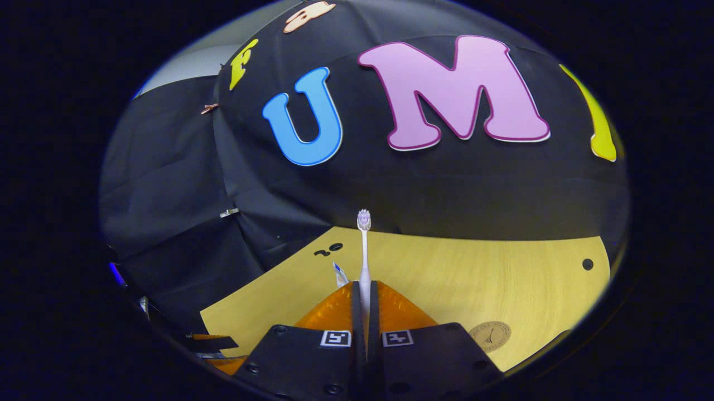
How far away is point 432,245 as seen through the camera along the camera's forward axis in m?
0.477

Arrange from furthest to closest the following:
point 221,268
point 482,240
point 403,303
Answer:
point 221,268
point 482,240
point 403,303

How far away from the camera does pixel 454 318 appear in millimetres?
240

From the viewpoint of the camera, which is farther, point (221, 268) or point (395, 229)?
point (221, 268)

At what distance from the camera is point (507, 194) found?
1.024ft

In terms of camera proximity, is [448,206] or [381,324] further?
[448,206]

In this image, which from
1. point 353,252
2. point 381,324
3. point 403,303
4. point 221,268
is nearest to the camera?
point 381,324

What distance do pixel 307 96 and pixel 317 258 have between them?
0.574 metres

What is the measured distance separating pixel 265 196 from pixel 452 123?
87.8cm

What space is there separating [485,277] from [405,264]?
0.215 m

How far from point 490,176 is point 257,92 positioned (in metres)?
0.834

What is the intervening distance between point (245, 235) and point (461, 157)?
113.5 centimetres

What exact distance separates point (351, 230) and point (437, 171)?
0.420 metres

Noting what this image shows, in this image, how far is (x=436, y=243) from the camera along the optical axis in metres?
0.479

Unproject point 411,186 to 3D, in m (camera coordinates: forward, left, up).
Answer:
(0.446, -0.139, 0.055)

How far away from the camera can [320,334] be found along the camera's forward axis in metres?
0.062

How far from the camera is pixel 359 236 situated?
630 millimetres

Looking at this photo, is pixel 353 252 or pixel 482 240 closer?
pixel 482 240

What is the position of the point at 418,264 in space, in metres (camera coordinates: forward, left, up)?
(0.429, -0.157, -0.177)

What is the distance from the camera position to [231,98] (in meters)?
0.580

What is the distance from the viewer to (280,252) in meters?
0.920

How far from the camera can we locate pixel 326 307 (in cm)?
9.7

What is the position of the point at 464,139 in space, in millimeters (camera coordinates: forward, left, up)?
(305, -223, 157)
